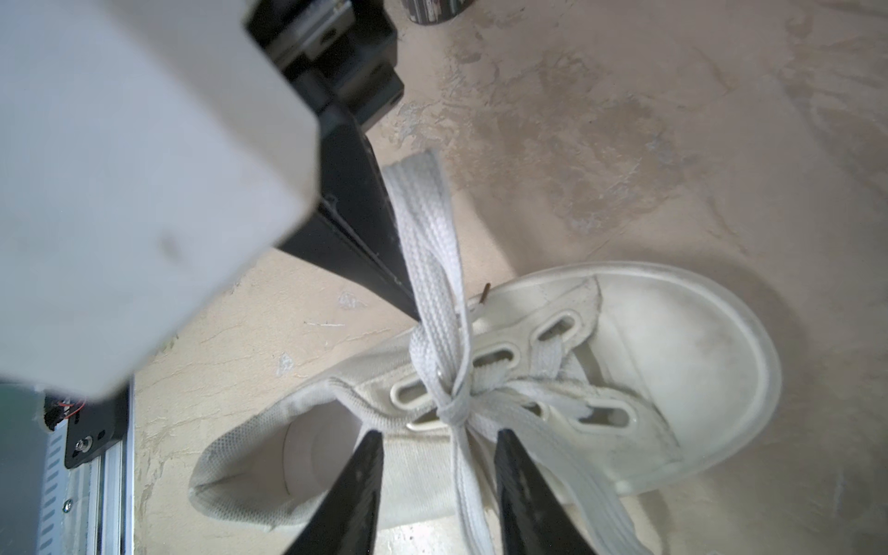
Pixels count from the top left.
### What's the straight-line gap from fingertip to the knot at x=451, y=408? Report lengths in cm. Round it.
2 centimetres

